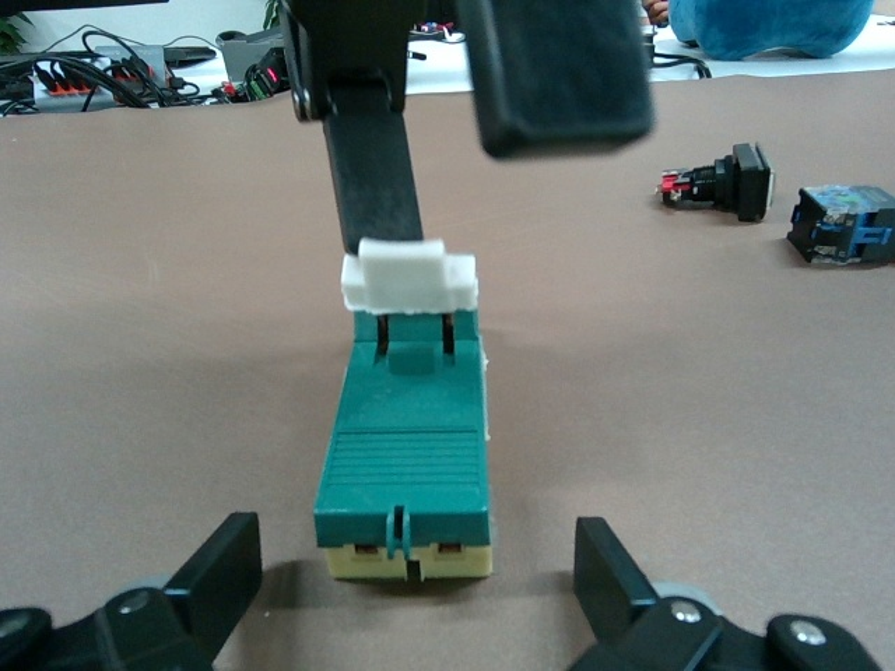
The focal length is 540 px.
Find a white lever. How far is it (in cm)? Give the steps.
Position in the image: (410, 276)
Opposite edges: (341, 277), (477, 277)
Span in the image = 477 - 341 = 136 px
Actual span: about 4.3 cm
Distance = focal length * actual span / span in the image = 540 * 4.3 / 136 = 17.1 cm
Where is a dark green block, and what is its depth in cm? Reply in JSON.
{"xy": [407, 446], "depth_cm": 14.6}
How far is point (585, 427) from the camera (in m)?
0.193
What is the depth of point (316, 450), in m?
0.189
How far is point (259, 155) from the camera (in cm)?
47.5
